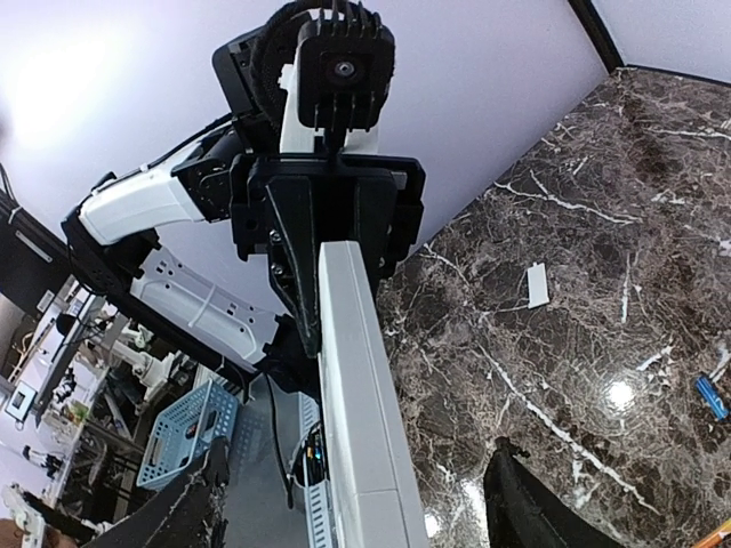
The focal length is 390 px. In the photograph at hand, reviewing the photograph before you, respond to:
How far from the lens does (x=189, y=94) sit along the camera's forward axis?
0.53m

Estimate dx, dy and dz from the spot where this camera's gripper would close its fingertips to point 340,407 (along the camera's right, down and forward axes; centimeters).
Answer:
(-0.4, -1.8, 0.2)

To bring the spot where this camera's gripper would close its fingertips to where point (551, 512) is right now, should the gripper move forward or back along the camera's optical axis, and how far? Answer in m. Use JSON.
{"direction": "back", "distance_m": 0.031}

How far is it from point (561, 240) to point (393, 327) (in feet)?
0.91

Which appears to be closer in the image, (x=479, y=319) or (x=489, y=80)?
(x=479, y=319)

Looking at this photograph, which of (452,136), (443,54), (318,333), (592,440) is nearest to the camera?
(318,333)

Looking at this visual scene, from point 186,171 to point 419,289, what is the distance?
408mm

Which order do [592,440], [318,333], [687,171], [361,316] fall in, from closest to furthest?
[361,316]
[318,333]
[592,440]
[687,171]

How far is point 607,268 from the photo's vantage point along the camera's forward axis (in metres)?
0.37

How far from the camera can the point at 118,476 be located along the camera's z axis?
7.706 ft

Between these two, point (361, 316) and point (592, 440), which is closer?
point (361, 316)

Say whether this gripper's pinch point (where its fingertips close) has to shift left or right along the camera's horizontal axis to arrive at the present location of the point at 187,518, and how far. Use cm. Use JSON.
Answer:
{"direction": "left", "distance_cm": 4.0}

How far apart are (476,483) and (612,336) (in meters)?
0.20

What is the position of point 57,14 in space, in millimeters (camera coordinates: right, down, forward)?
(-489, -429, 413)

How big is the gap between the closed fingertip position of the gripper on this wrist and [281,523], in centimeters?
49.6

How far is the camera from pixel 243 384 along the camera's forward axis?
796 millimetres

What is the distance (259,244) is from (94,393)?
3.65 meters

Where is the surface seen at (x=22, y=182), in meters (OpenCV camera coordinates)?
(-0.624, -0.174, 0.536)

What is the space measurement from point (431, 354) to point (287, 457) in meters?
0.28

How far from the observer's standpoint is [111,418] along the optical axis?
3012 mm

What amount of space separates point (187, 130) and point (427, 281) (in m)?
0.45

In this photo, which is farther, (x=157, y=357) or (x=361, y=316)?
(x=157, y=357)

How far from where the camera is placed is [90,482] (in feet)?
6.92

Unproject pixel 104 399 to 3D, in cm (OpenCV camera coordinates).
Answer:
(-231.5, 114.9, 299.3)

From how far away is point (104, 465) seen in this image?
7.243 feet

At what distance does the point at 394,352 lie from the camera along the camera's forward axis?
0.55m

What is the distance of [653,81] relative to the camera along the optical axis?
0.45m
